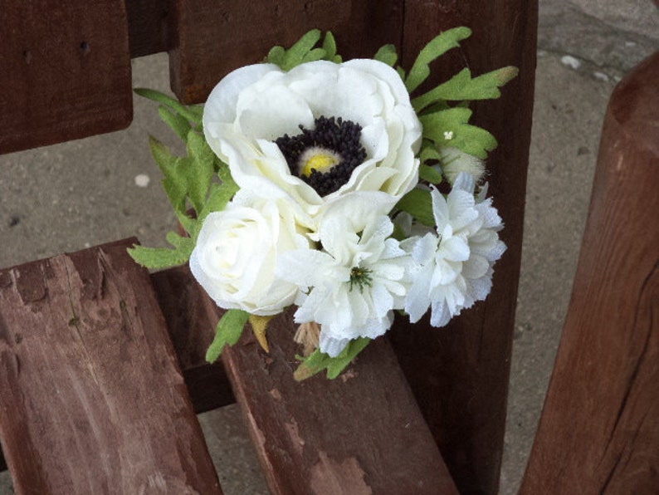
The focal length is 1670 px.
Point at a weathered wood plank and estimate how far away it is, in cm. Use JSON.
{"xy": [334, 423], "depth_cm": 67.7}
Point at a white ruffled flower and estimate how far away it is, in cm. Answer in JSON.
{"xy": [316, 146], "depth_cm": 61.2}
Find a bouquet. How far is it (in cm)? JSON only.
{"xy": [332, 197], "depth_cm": 58.5}
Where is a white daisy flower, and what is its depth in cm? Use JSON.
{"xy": [349, 278], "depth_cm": 59.1}
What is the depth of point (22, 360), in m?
0.68
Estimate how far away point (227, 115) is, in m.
0.62
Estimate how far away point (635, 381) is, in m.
0.56
